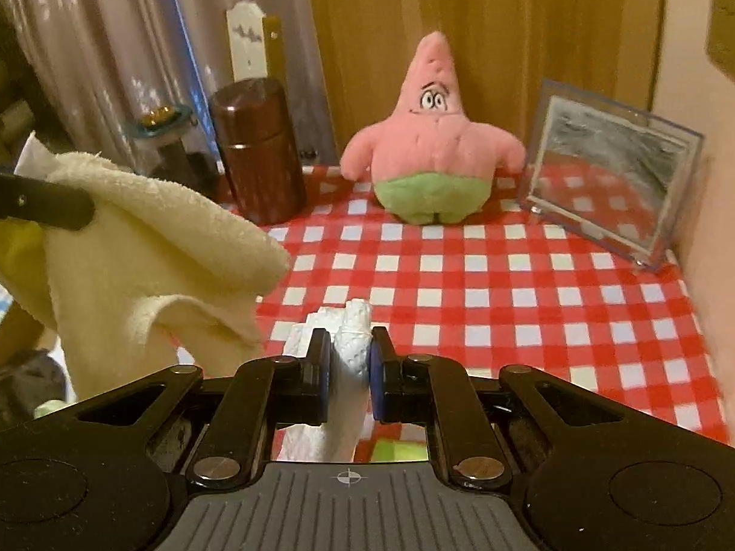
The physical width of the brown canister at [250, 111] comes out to 4.0 in.
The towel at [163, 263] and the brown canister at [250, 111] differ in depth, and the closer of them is the towel.
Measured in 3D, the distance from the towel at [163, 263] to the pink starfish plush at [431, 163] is 15.1 in.
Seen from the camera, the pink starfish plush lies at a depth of 20.9 in.
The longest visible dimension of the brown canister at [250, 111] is 8.3 in.
